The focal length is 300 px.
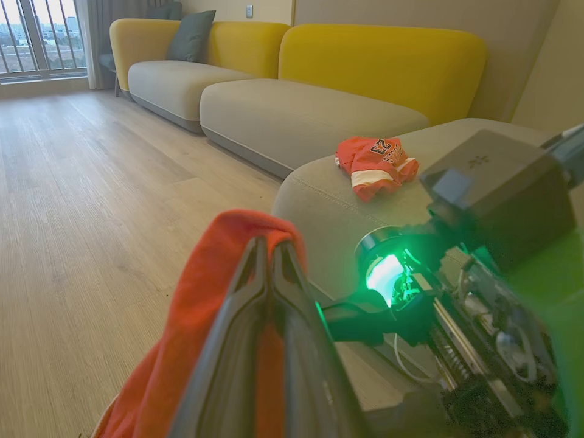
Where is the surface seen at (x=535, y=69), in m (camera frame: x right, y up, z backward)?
(1.224, 0.756, -1.478)

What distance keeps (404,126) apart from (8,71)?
12.398 feet

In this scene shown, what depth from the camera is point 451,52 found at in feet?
4.30

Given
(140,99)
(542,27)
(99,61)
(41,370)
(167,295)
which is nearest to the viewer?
(41,370)

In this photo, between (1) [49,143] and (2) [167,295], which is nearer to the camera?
(2) [167,295]

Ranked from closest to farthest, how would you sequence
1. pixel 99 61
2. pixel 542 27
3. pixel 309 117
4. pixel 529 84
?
pixel 309 117
pixel 542 27
pixel 529 84
pixel 99 61

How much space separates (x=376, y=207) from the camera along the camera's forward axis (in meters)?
0.57

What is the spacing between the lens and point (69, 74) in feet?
9.96

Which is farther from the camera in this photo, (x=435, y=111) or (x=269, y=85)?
(x=269, y=85)

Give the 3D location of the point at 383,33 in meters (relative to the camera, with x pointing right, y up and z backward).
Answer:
(0.455, 0.930, -1.458)

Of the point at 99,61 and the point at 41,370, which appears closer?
the point at 41,370

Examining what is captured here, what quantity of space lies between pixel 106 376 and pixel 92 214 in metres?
0.71

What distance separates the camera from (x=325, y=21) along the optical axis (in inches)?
78.76

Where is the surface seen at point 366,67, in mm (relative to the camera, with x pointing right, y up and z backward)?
(387, 793, -1537)

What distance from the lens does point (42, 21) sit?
2.73m

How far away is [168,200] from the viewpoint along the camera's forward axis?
1220mm

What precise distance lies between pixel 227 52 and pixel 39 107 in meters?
1.68

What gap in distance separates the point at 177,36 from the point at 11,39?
1766 millimetres

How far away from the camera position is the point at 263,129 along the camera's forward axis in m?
1.35

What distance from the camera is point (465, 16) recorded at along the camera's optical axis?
1.47 meters

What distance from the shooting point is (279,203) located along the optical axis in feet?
2.38

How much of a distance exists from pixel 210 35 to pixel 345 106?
1.77m

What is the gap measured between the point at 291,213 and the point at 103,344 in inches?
20.99
